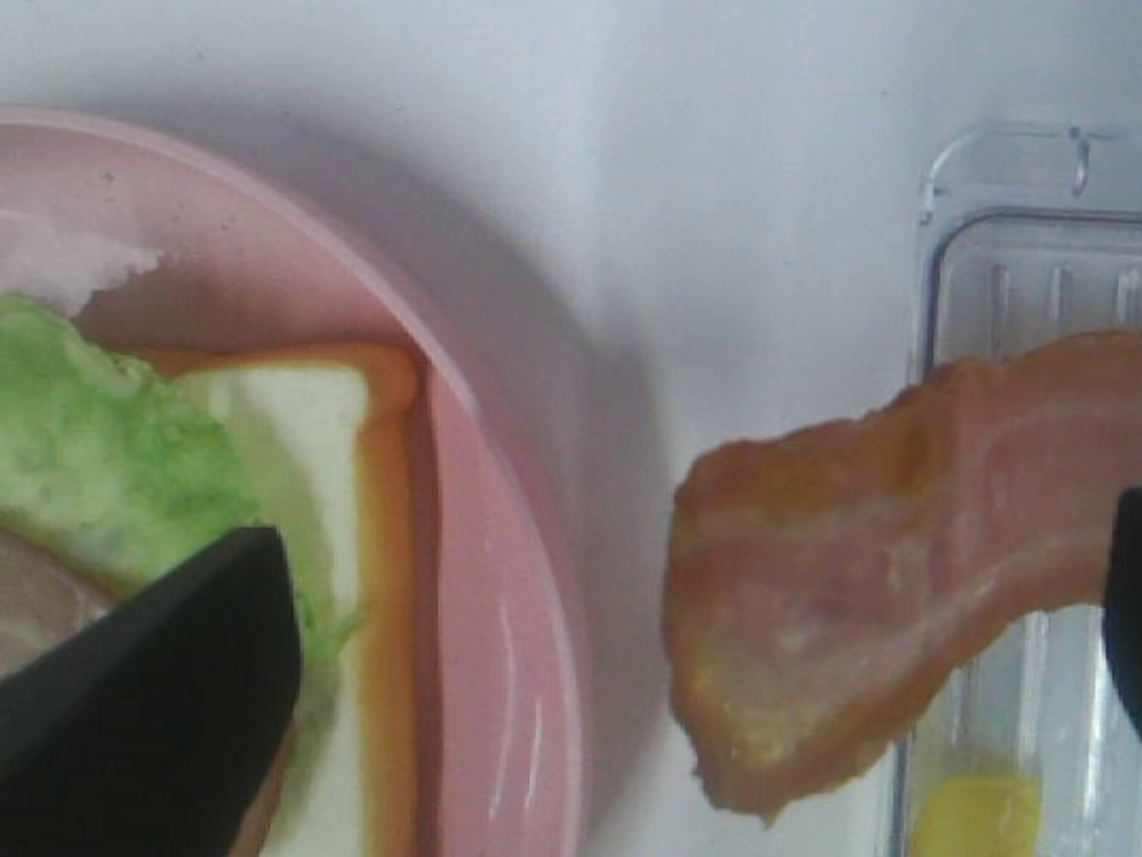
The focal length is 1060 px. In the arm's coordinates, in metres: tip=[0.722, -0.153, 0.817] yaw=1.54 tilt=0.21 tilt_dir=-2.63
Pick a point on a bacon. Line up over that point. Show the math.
Bacon: pixel (847, 558)
Going straight down, the gripper lands at: (681, 584)
Offset right in the image ≈ 0.019 m
Offset up in the image ≈ 0.003 m
Image right, in the arm's axes = (cos(yaw), sin(yaw)) = (cos(1.54), sin(1.54)) = (0.031, 1.000)
Image up, in the arm's axes = (-sin(yaw), cos(yaw)) = (-1.000, 0.031)
Move = offset right × image right + offset up × image up = 0.019 × (0.031, 1.000) + 0.003 × (-1.000, 0.031) = (-0.002, 0.019) m
New position = tip + move = (0.722, -0.153) + (-0.002, 0.019) = (0.720, -0.134) m
Distance to move = √((-0.002)² + 0.019²) = 0.019 m
Already lined up (within 0.02 m)? 0.019 < 0.02, so yes
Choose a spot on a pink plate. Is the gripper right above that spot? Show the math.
Pink plate: pixel (258, 271)
Going straight down, the gripper lands at: (681, 584)
Offset right in the image ≈ -0.088 m
Offset up in the image ≈ 0.021 m
Image right, in the arm's axes = (cos(yaw), sin(yaw)) = (cos(1.54), sin(1.54)) = (0.031, 1.000)
Image up, in the arm's axes = (-sin(yaw), cos(yaw)) = (-1.000, 0.031)
Move = offset right × image right + offset up × image up = -0.088 × (0.031, 1.000) + 0.021 × (-1.000, 0.031) = (-0.024, -0.087) m
New position = tip + move = (0.722, -0.153) + (-0.024, -0.087) = (0.698, -0.240) m
Distance to move = √((-0.024)² + (-0.087)²) = 0.090 m
Lined up (within 0.02 m)? 0.090 ≥ 0.02, so no
